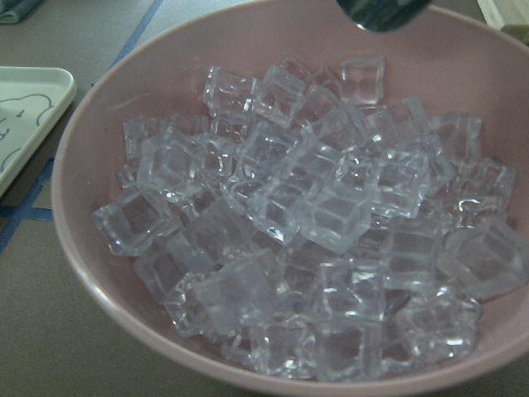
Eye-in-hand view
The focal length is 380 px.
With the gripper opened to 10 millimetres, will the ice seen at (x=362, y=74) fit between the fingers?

Nope.

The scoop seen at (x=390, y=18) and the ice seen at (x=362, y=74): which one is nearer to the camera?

The scoop.

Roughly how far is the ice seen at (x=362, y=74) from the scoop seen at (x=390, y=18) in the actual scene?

Approx. 64 millimetres.

